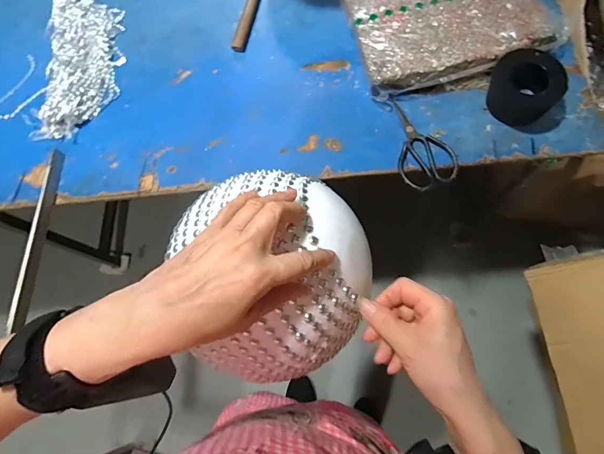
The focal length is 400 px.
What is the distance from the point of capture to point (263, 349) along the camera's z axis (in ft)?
1.078

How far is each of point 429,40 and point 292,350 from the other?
61.7 centimetres

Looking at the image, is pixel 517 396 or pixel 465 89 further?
pixel 517 396

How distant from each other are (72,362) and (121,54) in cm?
77.6

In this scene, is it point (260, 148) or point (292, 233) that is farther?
point (260, 148)

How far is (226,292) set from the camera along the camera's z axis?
0.263 meters

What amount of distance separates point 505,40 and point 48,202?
33.93 inches

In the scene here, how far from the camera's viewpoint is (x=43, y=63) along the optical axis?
862 millimetres

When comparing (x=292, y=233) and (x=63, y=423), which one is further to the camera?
(x=63, y=423)

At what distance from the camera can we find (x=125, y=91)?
0.806 metres

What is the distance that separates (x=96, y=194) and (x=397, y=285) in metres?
0.604

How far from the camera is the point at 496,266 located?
1280 mm

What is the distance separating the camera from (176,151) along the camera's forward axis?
0.750 m

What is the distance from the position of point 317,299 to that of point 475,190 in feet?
3.860

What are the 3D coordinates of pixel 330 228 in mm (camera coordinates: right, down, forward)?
(25, 0, 335)

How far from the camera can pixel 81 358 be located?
25.1 centimetres

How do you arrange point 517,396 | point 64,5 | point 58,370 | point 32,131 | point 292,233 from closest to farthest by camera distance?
1. point 58,370
2. point 292,233
3. point 32,131
4. point 64,5
5. point 517,396

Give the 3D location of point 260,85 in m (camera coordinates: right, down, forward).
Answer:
(-0.080, -0.283, 0.771)

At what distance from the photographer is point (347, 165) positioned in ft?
2.279

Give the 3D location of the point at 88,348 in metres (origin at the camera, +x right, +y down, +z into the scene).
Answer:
(-0.123, 0.069, 0.251)

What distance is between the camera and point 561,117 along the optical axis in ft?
2.184

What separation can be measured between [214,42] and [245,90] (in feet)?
0.447

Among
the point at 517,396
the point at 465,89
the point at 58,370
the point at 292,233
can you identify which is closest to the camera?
the point at 58,370
